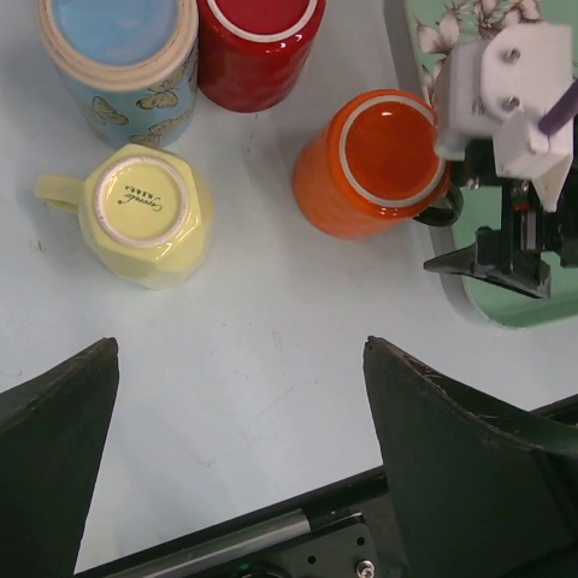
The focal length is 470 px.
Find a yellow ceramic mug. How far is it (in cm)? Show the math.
Position in the image: (143, 207)
Edges: (93, 248), (182, 160)
Span in the image = √((182 - 93)² + (248 - 160)²) = 125 px
Physical span ≈ 6.6 cm
Distance from the camera = focal length × physical span / span in the image = 470 × 6.6 / 125 = 24.8 cm
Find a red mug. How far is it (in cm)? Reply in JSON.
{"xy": [254, 41], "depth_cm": 27.8}
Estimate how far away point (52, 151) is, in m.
0.35
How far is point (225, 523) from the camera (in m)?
0.36
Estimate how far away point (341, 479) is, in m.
0.37
